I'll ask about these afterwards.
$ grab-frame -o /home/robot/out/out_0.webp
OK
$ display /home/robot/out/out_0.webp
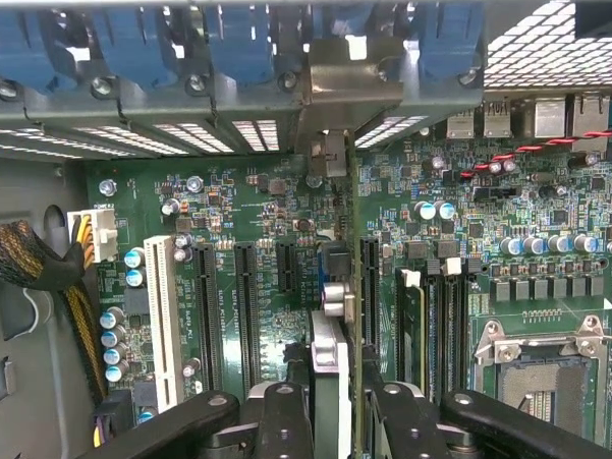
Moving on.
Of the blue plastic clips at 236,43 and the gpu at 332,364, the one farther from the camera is the gpu.
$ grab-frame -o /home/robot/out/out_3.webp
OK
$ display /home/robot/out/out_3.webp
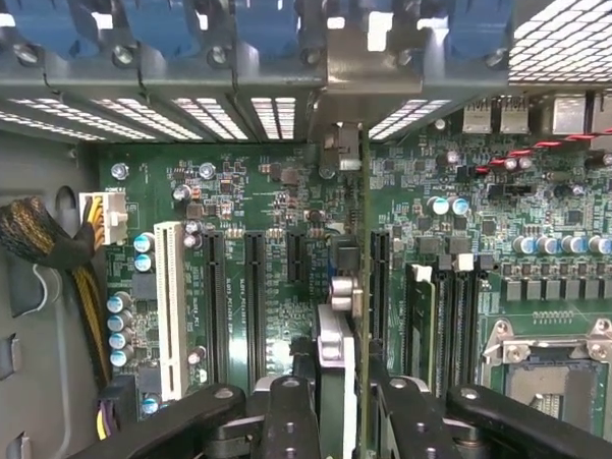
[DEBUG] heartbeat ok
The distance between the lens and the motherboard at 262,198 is 7.9 in.
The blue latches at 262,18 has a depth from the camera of 3.0 in.
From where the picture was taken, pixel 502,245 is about 8.1 in away.
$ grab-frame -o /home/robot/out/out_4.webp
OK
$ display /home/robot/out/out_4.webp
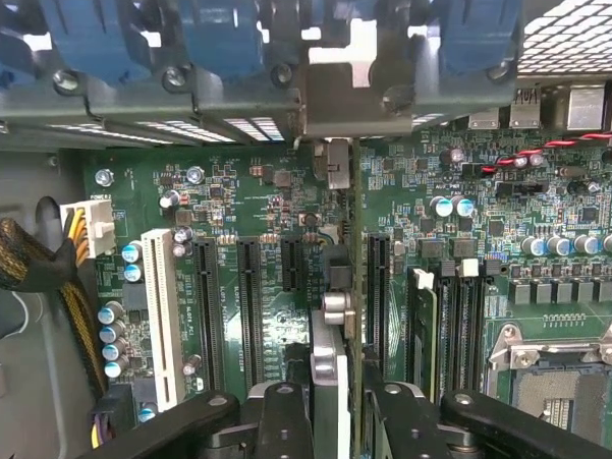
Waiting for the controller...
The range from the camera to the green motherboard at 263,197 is 7.4 in.
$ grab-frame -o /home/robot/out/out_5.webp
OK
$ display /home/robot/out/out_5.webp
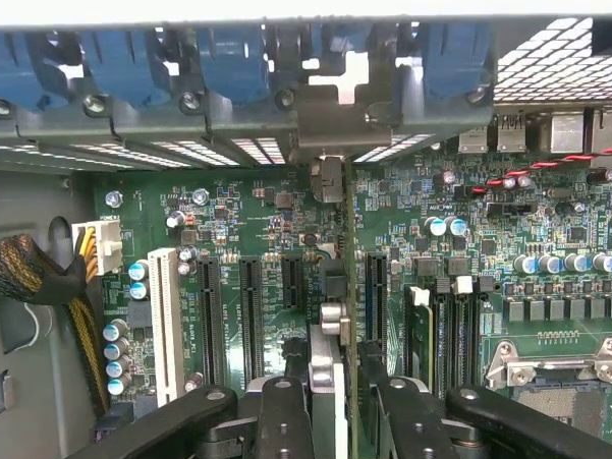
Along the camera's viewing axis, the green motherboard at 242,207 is 7.8 in out.
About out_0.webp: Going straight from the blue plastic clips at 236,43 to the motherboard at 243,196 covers 5.0 in.
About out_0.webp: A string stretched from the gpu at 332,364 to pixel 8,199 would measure 5.3 in.
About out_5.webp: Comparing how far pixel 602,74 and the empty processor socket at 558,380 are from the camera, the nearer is pixel 602,74.
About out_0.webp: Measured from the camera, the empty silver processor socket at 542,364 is 8.4 in away.
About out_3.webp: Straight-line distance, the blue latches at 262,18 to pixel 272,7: 0.1 in.
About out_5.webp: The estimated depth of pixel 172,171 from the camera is 7.7 in.
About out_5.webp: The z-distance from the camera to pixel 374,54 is 3.3 in.
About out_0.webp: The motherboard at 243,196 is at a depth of 7.9 in.
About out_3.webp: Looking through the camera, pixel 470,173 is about 7.5 in away.
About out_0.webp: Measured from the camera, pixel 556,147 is 7.3 in away.
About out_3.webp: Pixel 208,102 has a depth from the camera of 4.2 in.
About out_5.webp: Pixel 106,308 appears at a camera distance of 7.9 in.
